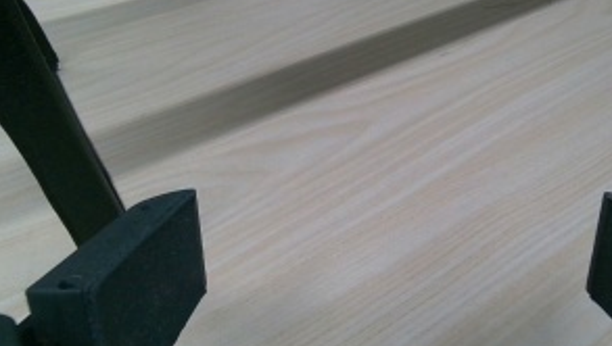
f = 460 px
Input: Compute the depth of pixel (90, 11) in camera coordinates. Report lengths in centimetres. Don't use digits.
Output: forty-one centimetres
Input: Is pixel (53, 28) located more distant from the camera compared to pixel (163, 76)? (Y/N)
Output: Y
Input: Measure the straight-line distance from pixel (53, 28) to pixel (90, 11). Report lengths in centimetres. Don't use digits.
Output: four centimetres
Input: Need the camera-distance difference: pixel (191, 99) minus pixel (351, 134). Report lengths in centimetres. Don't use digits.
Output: four centimetres
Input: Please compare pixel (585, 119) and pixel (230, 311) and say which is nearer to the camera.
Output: pixel (230, 311)
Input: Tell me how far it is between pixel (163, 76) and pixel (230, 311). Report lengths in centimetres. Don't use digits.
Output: twenty centimetres
